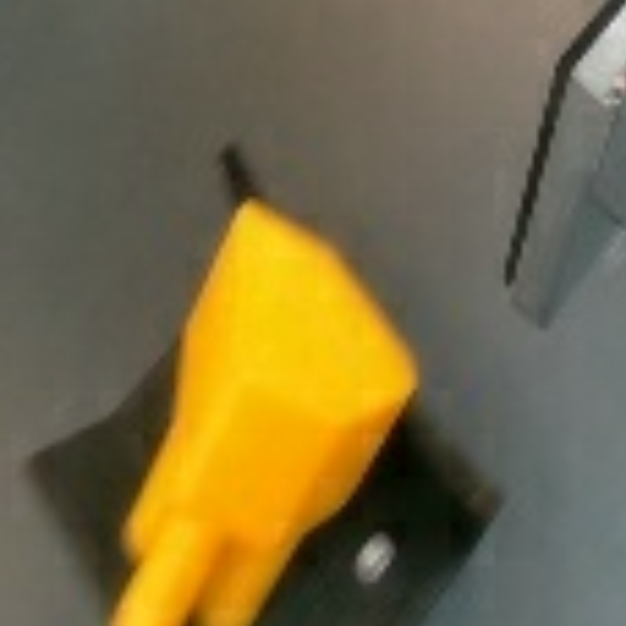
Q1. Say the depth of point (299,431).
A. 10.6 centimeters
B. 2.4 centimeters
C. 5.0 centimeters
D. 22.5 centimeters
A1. D

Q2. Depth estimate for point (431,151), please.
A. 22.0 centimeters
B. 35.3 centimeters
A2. B

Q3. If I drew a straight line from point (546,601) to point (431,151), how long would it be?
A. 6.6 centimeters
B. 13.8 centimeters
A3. B

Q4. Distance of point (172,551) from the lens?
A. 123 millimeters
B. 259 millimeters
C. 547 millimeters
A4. B

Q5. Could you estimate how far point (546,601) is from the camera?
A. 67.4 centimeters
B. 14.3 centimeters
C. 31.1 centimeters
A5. C

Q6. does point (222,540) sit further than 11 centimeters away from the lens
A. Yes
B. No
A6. A

